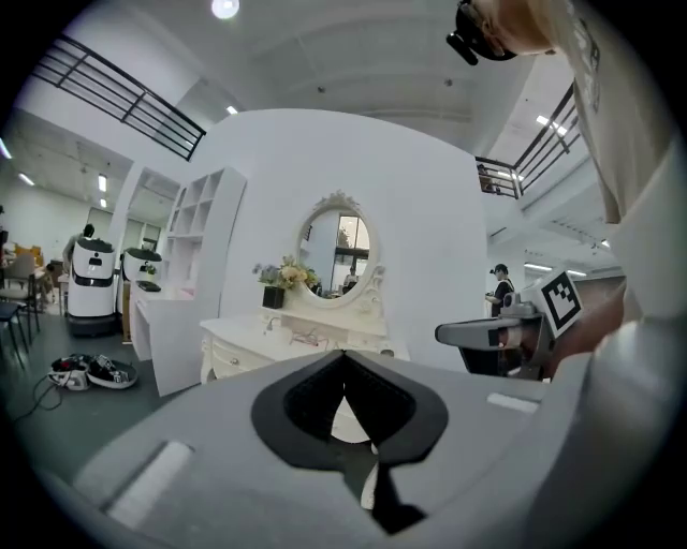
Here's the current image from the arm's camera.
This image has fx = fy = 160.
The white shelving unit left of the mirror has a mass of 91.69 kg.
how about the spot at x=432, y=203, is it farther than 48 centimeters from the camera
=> Yes
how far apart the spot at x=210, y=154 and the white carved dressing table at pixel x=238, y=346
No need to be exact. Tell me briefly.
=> Best guess: 286 centimeters.
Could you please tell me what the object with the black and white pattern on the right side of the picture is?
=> It is a square marker panel with a black and white fiducial-style pattern.
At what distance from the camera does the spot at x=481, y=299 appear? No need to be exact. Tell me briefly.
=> Roughly 76 centimeters from the viewpoint.
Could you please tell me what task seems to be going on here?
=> A gripper seems to be approaching a dressing table, perhaps to handle something on it.
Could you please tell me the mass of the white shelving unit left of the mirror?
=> The white shelving unit has a mass of 91.69 kg.
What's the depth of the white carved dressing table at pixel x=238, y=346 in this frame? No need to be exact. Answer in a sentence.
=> The depth is 57 centimeters.
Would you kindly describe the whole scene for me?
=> This is a wide fisheye view of a bright indoor space with white walls, a high ceiling and railings on an upper level. Furniture stands against the central wall, with wheeled robots and chairs off to the left and a few people around the room. A dark gripper is in the foreground, and someone is standing close by at the upper right.
